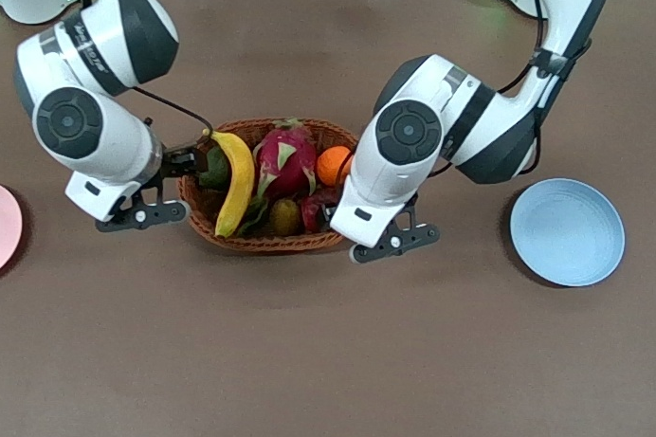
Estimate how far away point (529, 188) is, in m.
1.13
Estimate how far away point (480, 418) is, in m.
1.01
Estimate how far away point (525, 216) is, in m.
1.11
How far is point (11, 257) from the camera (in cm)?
111.3
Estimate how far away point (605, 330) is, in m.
1.05
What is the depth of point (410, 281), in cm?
109.0
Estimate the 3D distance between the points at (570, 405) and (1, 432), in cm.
92.2
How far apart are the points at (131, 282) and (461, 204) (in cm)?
60.9
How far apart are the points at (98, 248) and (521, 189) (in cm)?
77.7
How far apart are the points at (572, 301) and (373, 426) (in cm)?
40.2
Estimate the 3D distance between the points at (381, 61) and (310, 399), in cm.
66.5
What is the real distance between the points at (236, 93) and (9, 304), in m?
0.57
